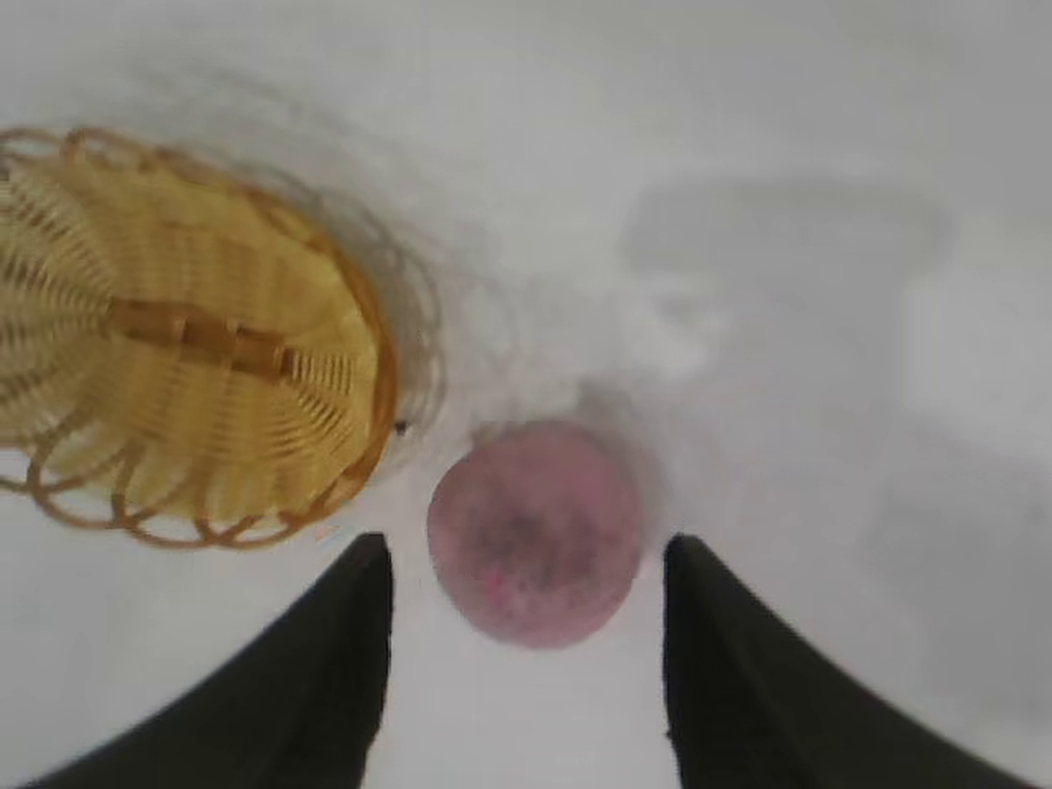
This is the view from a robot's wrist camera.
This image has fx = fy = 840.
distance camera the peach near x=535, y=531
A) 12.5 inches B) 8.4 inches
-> B) 8.4 inches
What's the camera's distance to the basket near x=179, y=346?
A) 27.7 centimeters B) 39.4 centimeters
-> A) 27.7 centimeters
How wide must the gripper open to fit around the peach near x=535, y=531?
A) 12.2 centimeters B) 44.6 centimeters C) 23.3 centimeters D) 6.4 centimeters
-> D) 6.4 centimeters
